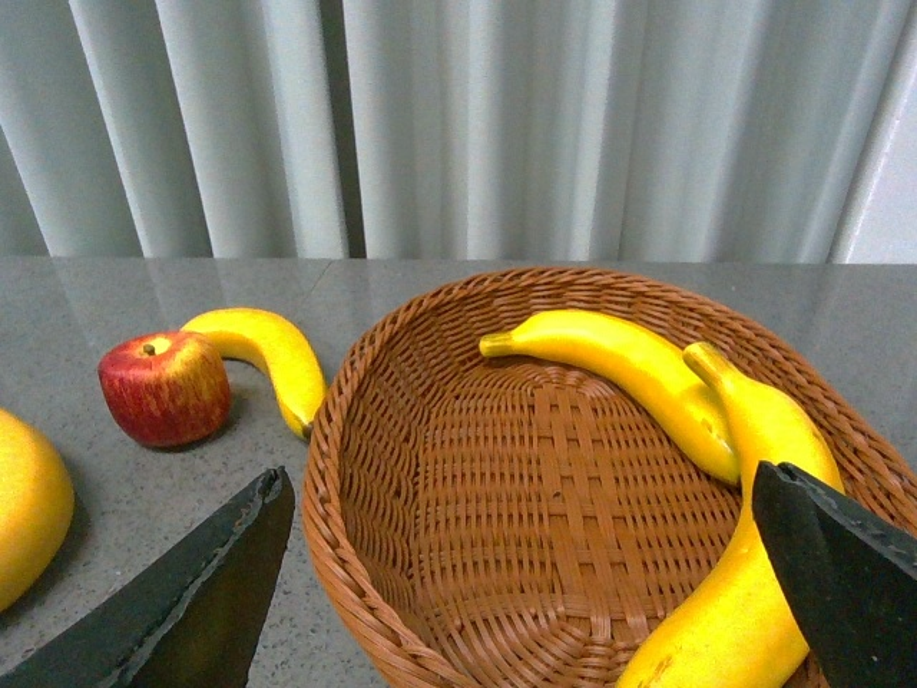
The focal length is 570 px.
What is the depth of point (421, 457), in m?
0.322
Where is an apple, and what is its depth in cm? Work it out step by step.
Location: (164, 380)
Edges: (149, 334), (183, 443)
Apparent size = √((183 - 149)² + (443 - 334)²) = 114 px
Real size ≈ 6.9 cm
Depth = focal length × real size / apparent size = 570 × 6.9 / 114 = 34.5 cm
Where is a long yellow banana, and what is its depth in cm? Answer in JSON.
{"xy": [606, 344], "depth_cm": 37.0}
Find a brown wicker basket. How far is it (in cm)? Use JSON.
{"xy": [507, 522], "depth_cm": 28.3}
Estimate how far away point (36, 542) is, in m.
0.254
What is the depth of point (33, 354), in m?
0.450
